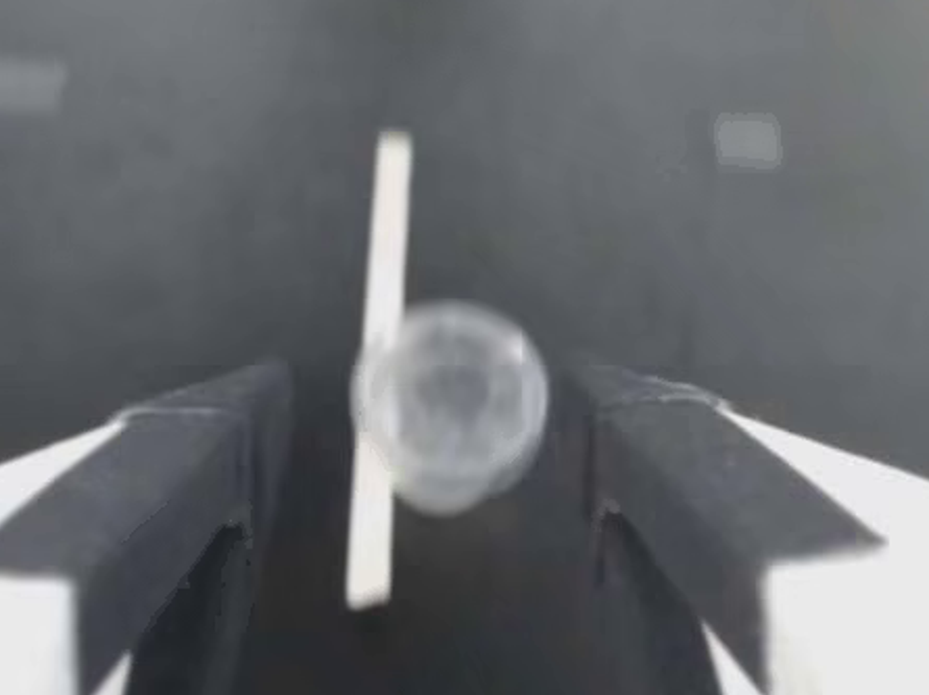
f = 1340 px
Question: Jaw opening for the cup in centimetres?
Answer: roughly 4.4 centimetres

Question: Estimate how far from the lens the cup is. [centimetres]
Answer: Roughly 31.3 centimetres.

